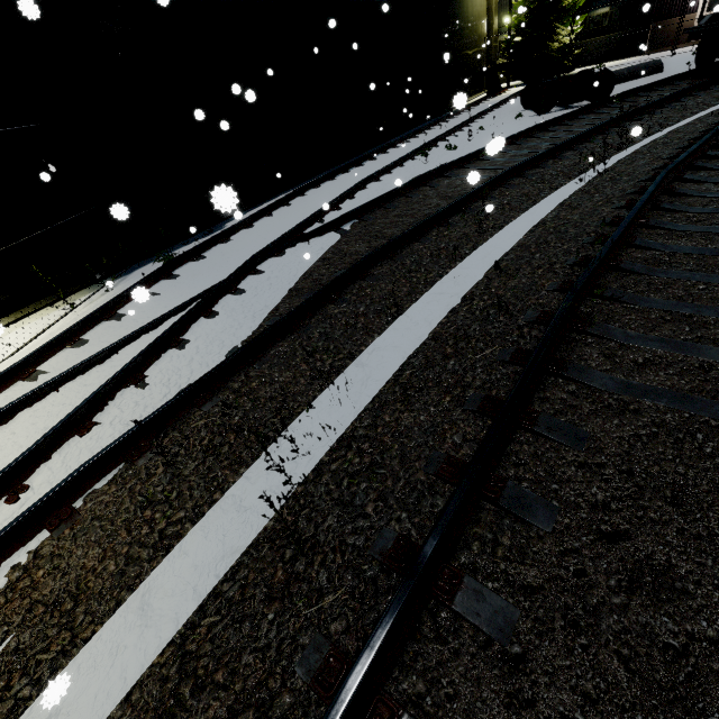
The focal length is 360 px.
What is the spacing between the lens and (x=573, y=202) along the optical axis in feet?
21.1

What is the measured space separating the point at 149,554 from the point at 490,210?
23.1 ft

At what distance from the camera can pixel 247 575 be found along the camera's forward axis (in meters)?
2.44

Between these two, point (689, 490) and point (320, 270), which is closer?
point (689, 490)

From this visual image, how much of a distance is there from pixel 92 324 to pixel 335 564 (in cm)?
582

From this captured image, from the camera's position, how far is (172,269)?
286 inches

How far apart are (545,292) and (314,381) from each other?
2.87 meters

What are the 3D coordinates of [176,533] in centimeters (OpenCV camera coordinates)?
(-143, 136, 282)

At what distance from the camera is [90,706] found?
6.81 ft

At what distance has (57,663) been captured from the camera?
2.26 meters

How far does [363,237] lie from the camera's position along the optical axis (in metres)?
7.00

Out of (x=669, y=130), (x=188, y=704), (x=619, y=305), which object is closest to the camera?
(x=188, y=704)

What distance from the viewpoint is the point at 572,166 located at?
802 cm

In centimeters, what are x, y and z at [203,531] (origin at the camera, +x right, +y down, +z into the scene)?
(-122, 135, 281)

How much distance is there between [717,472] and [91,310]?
27.7ft

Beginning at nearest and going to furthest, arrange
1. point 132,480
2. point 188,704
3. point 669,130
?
point 188,704 → point 132,480 → point 669,130

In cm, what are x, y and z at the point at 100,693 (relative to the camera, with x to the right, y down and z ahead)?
(-152, 197, 212)

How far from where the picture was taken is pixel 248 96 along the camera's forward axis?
545 cm

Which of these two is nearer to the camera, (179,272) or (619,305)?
(619,305)

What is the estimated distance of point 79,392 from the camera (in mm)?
4398

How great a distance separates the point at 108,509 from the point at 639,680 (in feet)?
12.0

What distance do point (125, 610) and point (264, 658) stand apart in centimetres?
118

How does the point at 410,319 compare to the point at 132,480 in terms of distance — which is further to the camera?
the point at 410,319
